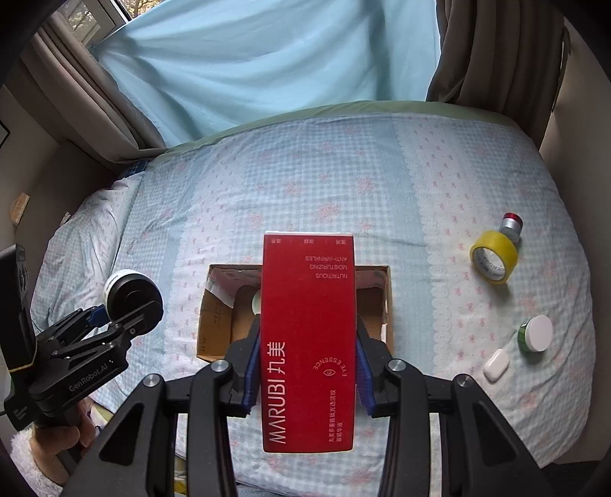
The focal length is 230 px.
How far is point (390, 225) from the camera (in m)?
0.442
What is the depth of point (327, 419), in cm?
7.9
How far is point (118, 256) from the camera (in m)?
0.651
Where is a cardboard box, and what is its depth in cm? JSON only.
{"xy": [387, 302], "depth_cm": 31.0}
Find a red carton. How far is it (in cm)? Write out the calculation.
Pixel: (308, 344)
Edge pixels: (260, 342), (356, 342)
Span in pixels = 356 - 260 = 96 px
Real span: about 3.8 cm
Distance from the camera = focal length * real span / span in pixels = 230 * 3.8 / 96 = 9.1 cm
